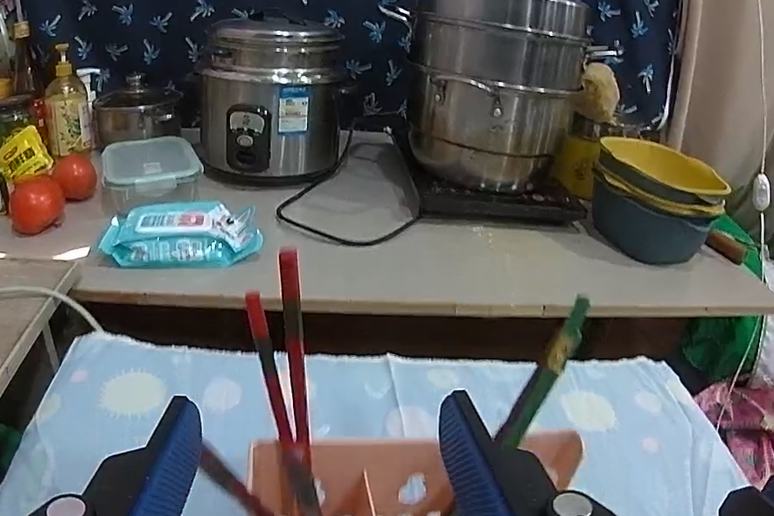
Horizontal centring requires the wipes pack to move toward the right.
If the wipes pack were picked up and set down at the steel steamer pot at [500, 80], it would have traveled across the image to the right.
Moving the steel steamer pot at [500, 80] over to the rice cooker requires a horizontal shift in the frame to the left.
